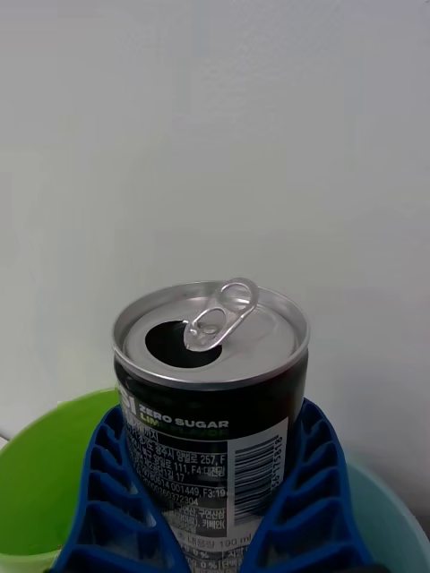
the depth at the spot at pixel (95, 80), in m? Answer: 0.221 m
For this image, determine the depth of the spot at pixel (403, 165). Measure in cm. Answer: 15.7 cm
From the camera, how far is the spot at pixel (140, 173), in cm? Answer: 23.3 cm
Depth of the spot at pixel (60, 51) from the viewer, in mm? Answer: 224 mm
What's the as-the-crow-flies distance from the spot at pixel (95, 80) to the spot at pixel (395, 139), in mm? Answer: 181 mm
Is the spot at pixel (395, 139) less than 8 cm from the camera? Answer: No
